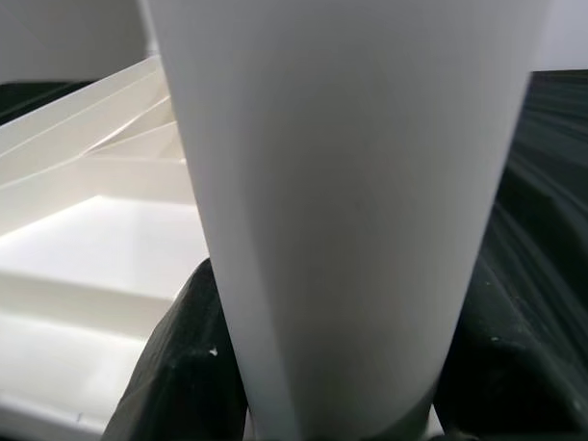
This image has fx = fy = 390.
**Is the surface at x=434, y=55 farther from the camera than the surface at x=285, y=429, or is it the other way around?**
The surface at x=285, y=429.

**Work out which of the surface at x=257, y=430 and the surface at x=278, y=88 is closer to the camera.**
The surface at x=278, y=88.

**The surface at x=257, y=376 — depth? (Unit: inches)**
2.4 in.

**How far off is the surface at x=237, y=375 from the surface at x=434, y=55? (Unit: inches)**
2.1 in.

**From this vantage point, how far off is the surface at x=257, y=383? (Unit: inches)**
2.4 in.

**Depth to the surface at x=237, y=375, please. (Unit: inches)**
2.5 in.

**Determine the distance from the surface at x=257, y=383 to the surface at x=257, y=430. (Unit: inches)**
0.5 in.

